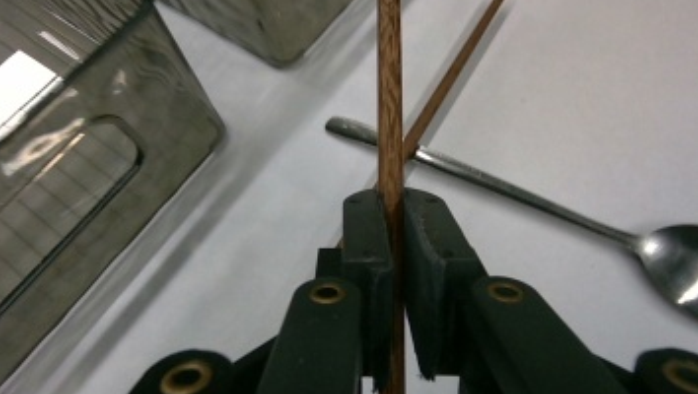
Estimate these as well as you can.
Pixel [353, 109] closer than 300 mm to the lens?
yep
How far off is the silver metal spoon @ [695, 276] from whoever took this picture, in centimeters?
15.5 cm
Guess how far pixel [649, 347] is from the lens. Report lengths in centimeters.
15.2 cm
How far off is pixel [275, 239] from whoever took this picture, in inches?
7.0 in
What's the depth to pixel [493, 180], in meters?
0.178 m
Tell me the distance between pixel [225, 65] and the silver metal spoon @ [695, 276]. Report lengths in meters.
0.219 m
